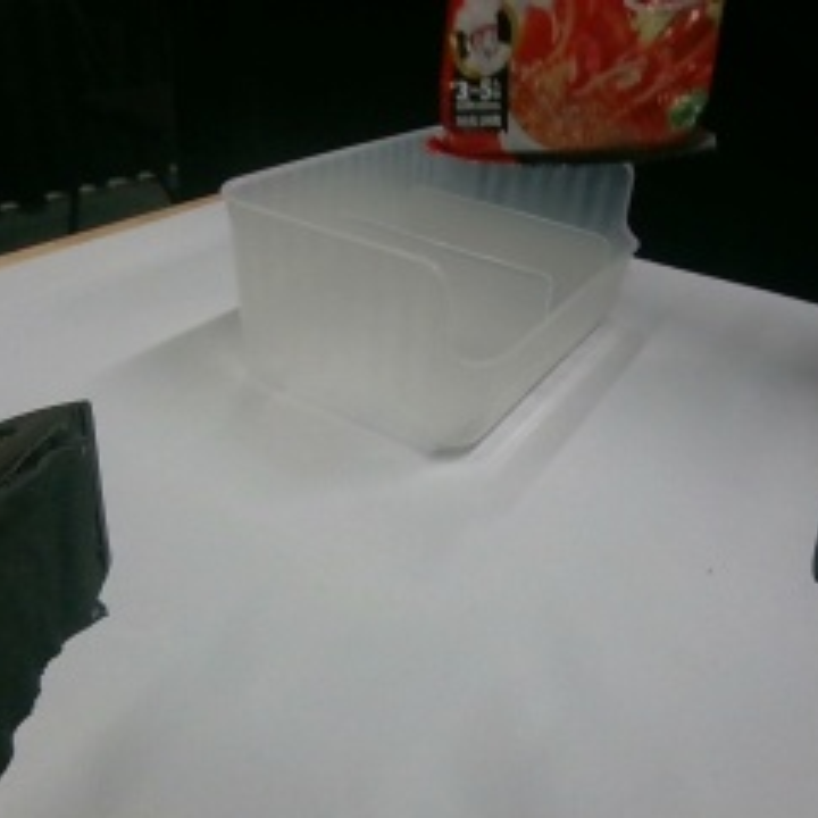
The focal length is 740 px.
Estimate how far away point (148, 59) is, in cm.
226.8
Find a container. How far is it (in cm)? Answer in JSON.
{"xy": [393, 267], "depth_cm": 28.4}
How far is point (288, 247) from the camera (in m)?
0.31
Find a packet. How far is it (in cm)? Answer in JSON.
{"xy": [574, 76], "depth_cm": 38.3}
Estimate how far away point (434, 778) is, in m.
0.20
